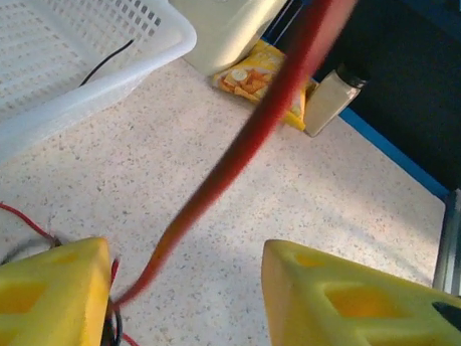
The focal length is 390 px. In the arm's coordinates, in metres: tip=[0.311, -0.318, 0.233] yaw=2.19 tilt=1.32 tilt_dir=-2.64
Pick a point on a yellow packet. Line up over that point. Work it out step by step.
Yellow packet: pixel (247, 79)
Where the gripper would land: below the image
Gap right in the image ≈ 0.164 m
Gap up in the image ≈ 0.359 m
Image right, in the arm's axes = (cos(yaw), sin(yaw)) = (cos(2.19), sin(2.19)) = (-0.580, 0.814)
Image up, in the arm's axes = (-sin(yaw), cos(yaw)) = (-0.814, -0.580)
Move = gap right × image right + gap up × image up = 0.164 × (-0.580, 0.814) + 0.359 × (-0.814, -0.580) = (-0.387, -0.075) m
Goal = tip + move = (0.311, -0.318) + (-0.387, -0.075) = (-0.076, -0.393) m
Length of the move = √((-0.387)² + (-0.075)²) = 0.394 m
Lined up before the move (within 0.02 m)? 0.394 ≥ 0.02, so no
